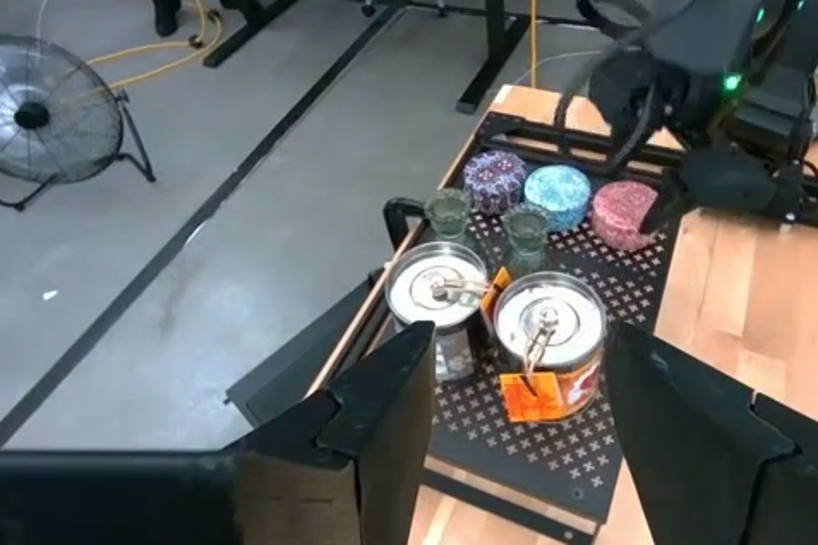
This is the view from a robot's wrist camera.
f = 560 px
1. Give me the width of the purple-speckled holder at (494, 173), please. Measure in inches. Just the number.
2.2
2. Can you tell me whether the round fan or the purple-speckled holder at (494, 173) is closer to the camera?
purple-speckled holder
3. What is the true 3D distance from the round fan at (35, 112) to the purple-speckled holder at (494, 173), in inches? Just the number.
83.7
4. How far into the scene is the blue patterned candle stick holder at (556, 185), counting from the camera, in inches? Just the number.
20.8
